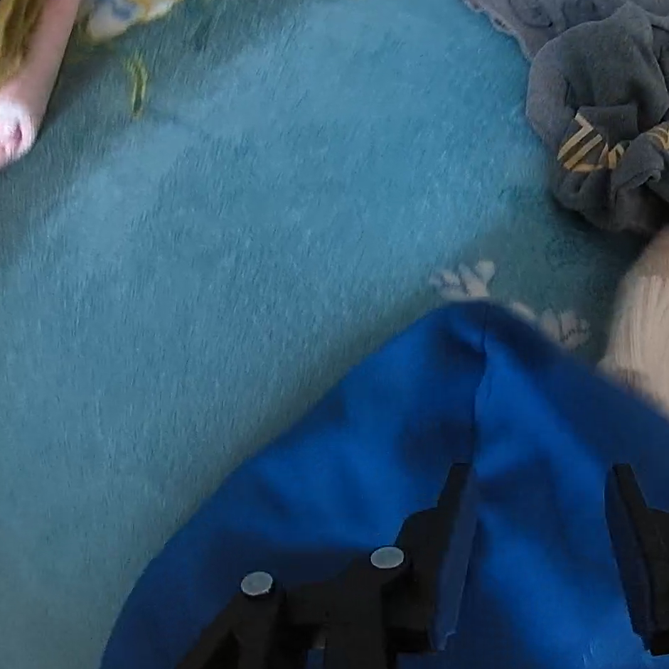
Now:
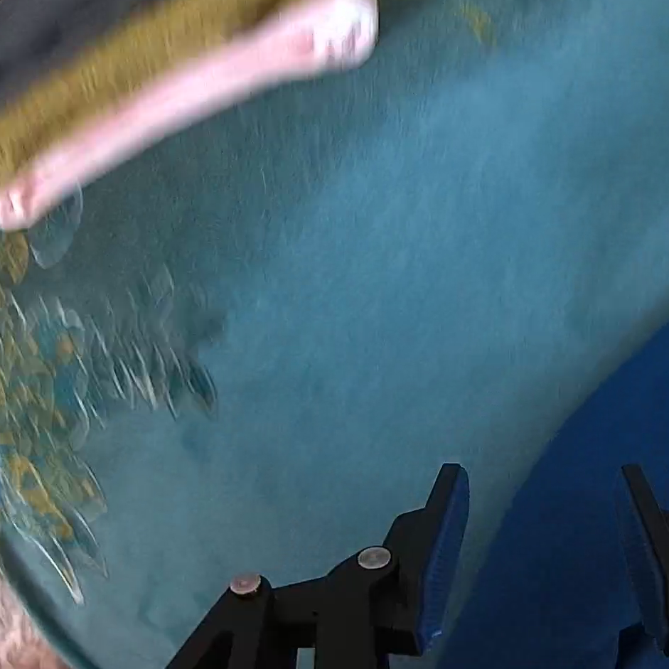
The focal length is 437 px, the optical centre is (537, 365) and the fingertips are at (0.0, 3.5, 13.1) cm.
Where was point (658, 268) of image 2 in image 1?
[255, 390]
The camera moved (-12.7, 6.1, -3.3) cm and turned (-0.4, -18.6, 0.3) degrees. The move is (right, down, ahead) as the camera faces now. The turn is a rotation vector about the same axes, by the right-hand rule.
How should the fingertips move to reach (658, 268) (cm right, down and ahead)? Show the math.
Match in image 1: (255, 390)
Lens distortion: too large to triangulate
Estimated depth ≈ 21.9 cm
Right of the camera ≈ 6.4 cm
Down from the camera ≈ -5.1 cm
From the fingertips = (right, down, depth) − fingertips = (6.4, -5.1, 21.9) − (0.0, 3.5, 13.1) = (6.4, -8.6, 8.8) cm
Would closing now pinch that exact spot? no
